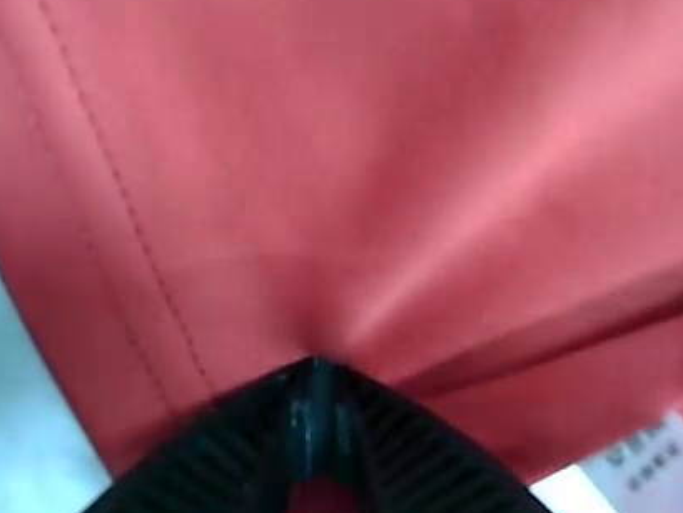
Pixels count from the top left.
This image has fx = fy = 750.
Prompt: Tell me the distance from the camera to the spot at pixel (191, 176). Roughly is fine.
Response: Around 11 centimetres

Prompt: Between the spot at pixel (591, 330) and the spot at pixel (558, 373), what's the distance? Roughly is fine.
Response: Around 1 centimetre

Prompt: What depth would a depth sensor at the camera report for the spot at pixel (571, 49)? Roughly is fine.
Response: Around 10 centimetres

